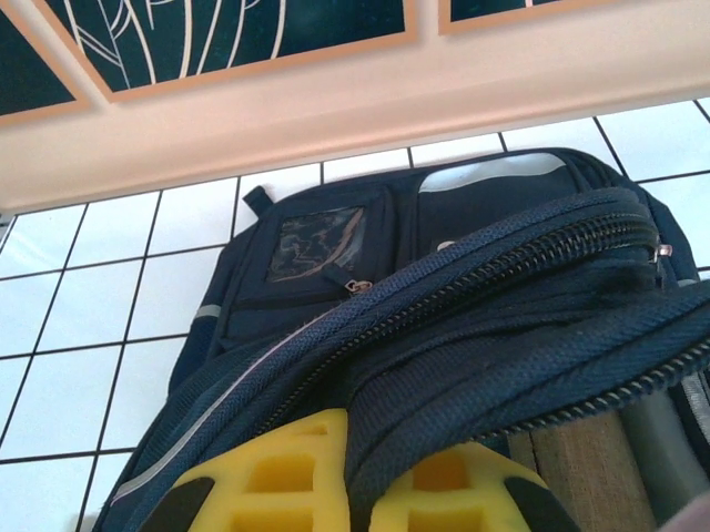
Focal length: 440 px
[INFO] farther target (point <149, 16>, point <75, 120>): Point <75, 120>
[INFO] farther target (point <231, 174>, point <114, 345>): Point <231, 174>
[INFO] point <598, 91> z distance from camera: 46.7 cm
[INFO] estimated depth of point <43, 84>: 44.3 cm
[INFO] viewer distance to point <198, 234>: 47.9 cm
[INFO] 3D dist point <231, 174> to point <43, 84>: 20.2 cm
